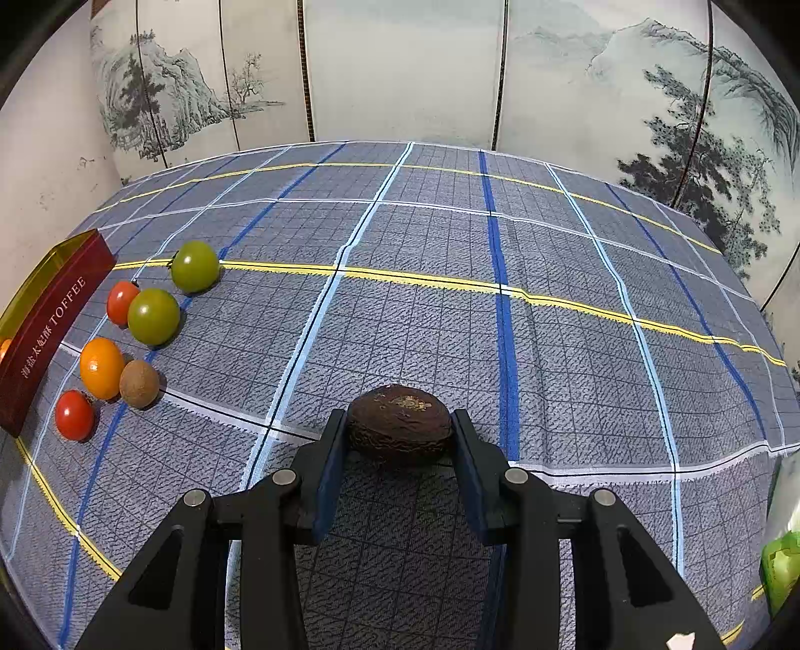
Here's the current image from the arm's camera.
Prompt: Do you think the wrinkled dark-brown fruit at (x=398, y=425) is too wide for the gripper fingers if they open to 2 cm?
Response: yes

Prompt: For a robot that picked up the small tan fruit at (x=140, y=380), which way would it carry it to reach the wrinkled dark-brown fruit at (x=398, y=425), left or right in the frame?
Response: right

